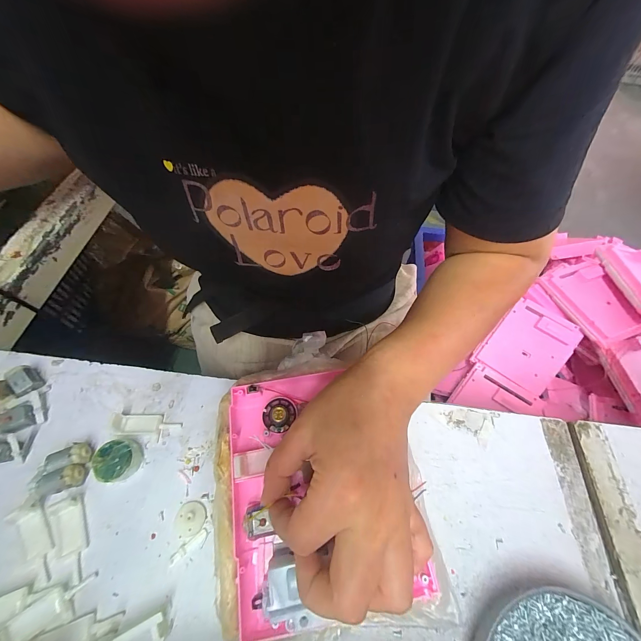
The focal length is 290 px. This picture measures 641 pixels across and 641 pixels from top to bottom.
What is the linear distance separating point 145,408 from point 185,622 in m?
0.168

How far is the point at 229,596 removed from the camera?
187mm

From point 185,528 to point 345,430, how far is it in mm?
173

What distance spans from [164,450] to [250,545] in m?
0.117

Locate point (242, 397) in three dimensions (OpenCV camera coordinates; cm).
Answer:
(-6.9, 6.9, 25.2)

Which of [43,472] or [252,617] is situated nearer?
[252,617]

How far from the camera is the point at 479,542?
23.8 centimetres

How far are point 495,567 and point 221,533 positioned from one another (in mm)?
219

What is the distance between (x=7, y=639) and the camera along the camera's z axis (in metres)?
0.188

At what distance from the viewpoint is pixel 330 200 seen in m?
0.185

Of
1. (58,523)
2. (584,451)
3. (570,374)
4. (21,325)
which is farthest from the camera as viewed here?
(570,374)

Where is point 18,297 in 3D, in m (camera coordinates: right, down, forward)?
(-0.356, -0.027, 0.337)

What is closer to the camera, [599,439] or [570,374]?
[599,439]

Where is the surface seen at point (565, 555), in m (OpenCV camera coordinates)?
(0.202, 0.195, 0.236)

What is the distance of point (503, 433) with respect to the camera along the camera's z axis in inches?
11.20

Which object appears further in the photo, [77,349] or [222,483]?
[77,349]

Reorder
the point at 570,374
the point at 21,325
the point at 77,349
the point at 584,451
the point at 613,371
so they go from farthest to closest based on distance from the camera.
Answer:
the point at 77,349 → the point at 570,374 → the point at 613,371 → the point at 21,325 → the point at 584,451

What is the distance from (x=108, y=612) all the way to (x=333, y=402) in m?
0.228

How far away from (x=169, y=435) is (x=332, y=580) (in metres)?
0.194

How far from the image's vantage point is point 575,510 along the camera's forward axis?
0.829 feet

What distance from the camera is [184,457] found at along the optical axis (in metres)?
0.260

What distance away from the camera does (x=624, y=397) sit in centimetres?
49.7

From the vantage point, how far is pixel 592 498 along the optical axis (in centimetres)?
25.5
